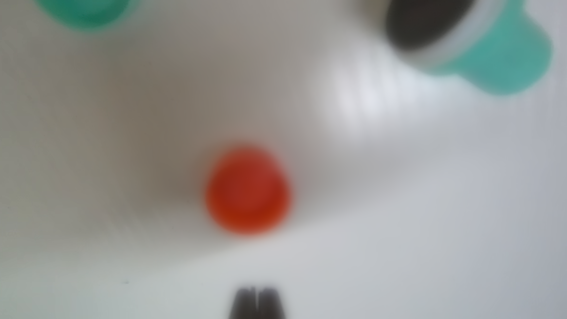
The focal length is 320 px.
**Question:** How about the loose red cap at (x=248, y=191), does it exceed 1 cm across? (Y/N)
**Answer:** Y

